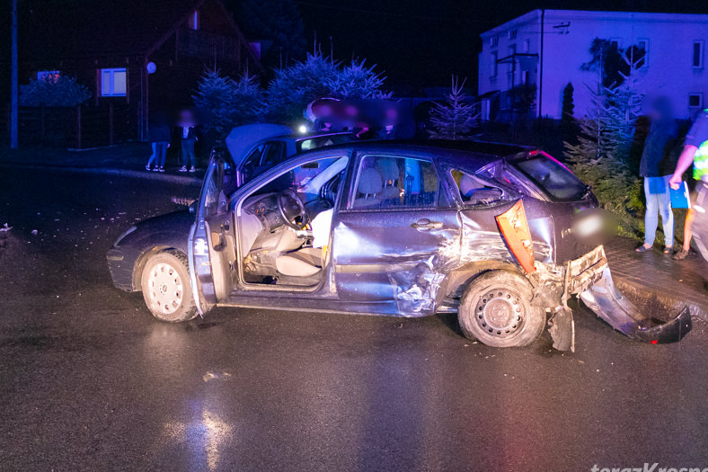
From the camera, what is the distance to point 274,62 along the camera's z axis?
159 feet

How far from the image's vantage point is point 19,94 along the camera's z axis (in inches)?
1263

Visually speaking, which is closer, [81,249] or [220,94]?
[81,249]

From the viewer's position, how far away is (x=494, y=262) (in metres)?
6.37

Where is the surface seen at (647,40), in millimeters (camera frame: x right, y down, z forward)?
(15470, -10281, 43251)

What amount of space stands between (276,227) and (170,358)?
1.83 m

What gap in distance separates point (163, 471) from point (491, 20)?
59.7 metres

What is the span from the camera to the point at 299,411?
5194mm

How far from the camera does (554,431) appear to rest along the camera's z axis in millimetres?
4829

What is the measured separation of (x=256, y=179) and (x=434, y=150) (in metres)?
1.57

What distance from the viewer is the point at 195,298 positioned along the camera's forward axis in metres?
6.69

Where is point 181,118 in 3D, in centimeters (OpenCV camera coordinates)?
(-438, -300, 2096)

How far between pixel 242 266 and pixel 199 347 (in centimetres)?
83

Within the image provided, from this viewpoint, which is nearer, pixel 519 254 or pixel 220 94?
pixel 519 254

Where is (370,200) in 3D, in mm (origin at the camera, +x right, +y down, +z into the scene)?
(135, -292, 6687)

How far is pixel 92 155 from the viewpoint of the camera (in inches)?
1042

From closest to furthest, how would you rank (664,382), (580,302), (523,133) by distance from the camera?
(664,382), (580,302), (523,133)

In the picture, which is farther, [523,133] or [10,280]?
[523,133]

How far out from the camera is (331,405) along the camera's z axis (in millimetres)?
5286

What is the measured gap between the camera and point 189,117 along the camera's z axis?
2117 cm

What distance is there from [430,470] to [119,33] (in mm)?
34128

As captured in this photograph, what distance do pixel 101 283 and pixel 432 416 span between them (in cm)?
511

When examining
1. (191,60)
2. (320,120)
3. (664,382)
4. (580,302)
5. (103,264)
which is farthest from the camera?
(191,60)
